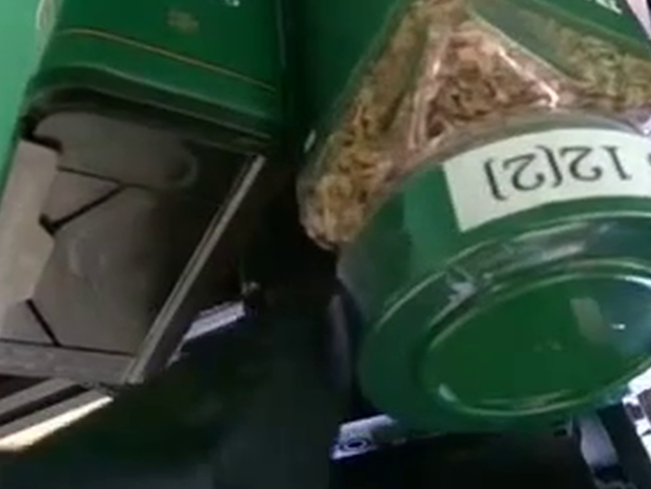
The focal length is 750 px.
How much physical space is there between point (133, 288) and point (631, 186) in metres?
0.080

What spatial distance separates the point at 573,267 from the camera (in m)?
0.068

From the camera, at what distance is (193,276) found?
121mm

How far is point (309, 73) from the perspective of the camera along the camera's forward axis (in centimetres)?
11.2

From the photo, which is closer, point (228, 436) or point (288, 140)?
point (228, 436)

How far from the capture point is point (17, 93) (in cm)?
19.8

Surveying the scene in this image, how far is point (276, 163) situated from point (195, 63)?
0.017 m

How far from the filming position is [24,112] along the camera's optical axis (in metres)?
0.097

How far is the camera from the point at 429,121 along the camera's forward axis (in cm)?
8.3

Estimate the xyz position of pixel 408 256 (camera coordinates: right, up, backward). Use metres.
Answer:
(0.008, -0.001, -0.072)

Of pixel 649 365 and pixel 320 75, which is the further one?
pixel 320 75

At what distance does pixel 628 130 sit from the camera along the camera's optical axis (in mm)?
72

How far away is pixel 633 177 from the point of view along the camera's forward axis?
2.66 inches

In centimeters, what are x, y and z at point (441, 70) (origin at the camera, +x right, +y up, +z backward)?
(1.3, 2.0, -8.5)

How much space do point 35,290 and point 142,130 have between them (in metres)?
0.033

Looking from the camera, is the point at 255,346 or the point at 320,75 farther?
the point at 320,75

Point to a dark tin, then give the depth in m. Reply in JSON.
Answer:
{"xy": [140, 84], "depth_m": 0.098}

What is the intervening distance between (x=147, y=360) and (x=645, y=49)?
93 millimetres
